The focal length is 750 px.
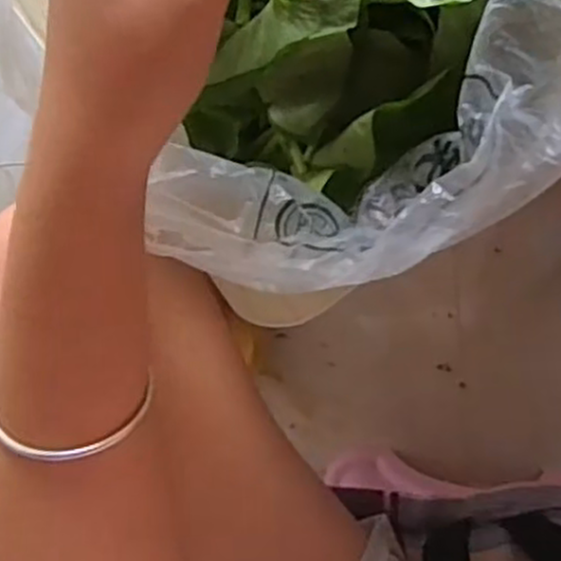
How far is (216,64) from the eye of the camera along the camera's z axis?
0.332 meters

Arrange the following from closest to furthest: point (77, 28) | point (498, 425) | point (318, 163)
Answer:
point (77, 28) → point (318, 163) → point (498, 425)

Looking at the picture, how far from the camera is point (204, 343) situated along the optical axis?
1.287 feet

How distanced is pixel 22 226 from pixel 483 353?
2.250 feet

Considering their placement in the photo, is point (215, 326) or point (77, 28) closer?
point (77, 28)

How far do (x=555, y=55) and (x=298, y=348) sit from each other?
0.612 meters

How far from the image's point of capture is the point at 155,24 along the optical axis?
202 mm

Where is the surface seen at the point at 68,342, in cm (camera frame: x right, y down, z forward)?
(-7.5, 2.1, 26.8)

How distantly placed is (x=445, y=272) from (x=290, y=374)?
0.210 m

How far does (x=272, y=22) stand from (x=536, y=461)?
0.668 meters

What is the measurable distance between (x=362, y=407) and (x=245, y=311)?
17.70 inches

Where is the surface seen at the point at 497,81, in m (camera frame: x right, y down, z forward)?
(0.083, -0.077, 0.286)

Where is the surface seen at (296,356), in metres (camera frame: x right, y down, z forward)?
(0.017, 0.083, 0.880)

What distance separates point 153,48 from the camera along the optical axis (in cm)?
20.4

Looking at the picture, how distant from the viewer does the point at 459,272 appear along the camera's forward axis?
33.52 inches

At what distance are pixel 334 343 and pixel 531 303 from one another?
21.7 cm

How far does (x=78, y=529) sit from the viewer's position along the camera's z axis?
315 millimetres

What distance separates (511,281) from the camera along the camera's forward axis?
84.3 centimetres

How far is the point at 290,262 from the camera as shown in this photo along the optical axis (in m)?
0.303

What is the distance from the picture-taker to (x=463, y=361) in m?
0.854

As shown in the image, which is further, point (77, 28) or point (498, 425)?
point (498, 425)

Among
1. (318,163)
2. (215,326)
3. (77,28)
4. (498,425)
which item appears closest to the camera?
(77,28)
